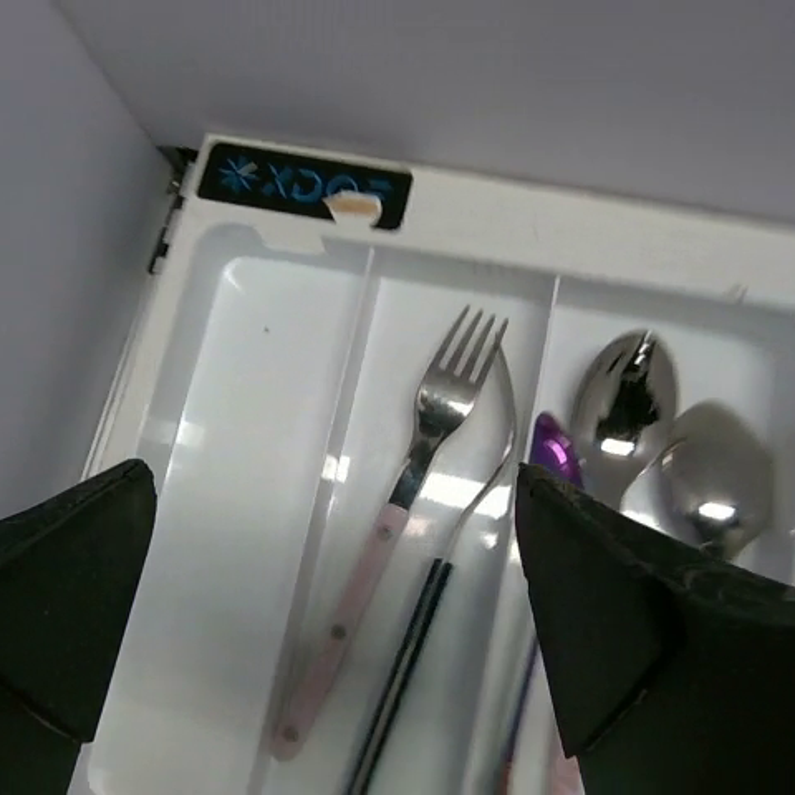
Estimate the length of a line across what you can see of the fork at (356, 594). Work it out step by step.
True size ≈ 21.3 cm
Endpoints: (282, 759), (483, 314)
Size in pixels = sqrt((483 - 282)^2 + (759 - 314)^2) = 488 px
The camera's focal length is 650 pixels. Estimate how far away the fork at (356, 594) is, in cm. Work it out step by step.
Depth = focal length * true size / size in pixels = 650 * 21.3 / 488 = 28.4 cm
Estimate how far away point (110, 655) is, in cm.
12.4
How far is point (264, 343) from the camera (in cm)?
31.3
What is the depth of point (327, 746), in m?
0.272
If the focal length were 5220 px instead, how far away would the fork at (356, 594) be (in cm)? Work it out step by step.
Depth = focal length * true size / size in pixels = 5220 * 21.3 / 488 = 227.8 cm
